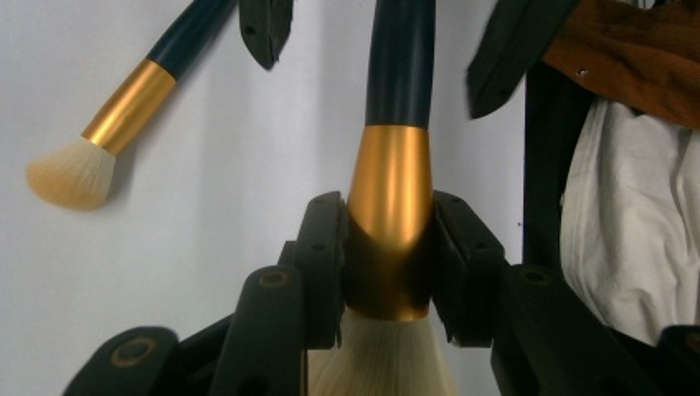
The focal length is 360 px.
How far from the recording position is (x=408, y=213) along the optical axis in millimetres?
77

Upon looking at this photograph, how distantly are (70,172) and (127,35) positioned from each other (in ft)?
0.26

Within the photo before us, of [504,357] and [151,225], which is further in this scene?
[151,225]

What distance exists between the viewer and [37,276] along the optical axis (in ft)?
0.53

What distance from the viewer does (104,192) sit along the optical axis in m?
0.16

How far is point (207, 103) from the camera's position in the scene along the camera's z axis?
183 mm

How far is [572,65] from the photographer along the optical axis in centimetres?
32.1

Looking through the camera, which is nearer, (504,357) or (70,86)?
(504,357)

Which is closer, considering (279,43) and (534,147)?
(279,43)

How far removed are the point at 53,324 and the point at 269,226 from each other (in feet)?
0.34

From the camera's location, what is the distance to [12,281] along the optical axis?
0.524 ft

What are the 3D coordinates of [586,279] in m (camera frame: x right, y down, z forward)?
(0.178, 0.062, 0.268)

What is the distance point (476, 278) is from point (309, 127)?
5.57 inches

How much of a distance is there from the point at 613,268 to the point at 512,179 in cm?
12.1

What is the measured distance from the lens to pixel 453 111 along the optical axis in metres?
0.20

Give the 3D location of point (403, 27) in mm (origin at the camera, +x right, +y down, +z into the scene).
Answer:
(11, -37, 77)

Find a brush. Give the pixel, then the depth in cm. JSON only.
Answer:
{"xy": [390, 198], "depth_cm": 7.6}

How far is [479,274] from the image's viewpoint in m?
0.07
